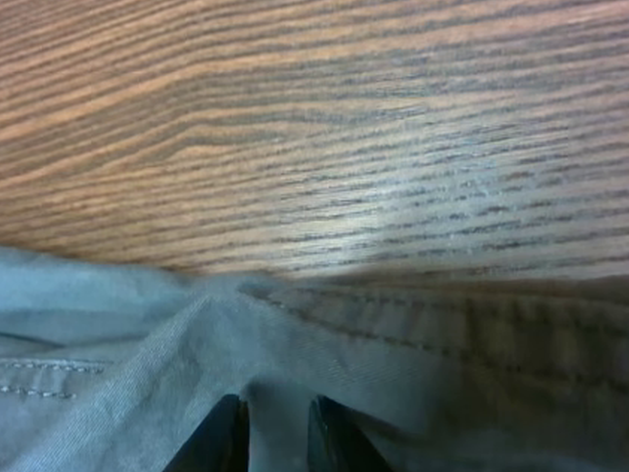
Q: What depth does the camera see the grey shorts at (431,350) at?
A: 11.1 cm
Q: How far away does the surface at (543,321) sit from the point where this was shot?
A: 10.7 cm
Q: Depth ordering question: the surface at (508,272) in front of the surface at (338,410) relative to the camera? Write 1 for yes and 0 for no.
A: 0
Q: how far away is the surface at (410,5) from the camera in this shot
A: 12.5 cm
Q: Could you estimate how far the surface at (69,448) is from the camera?
A: 11.9 cm
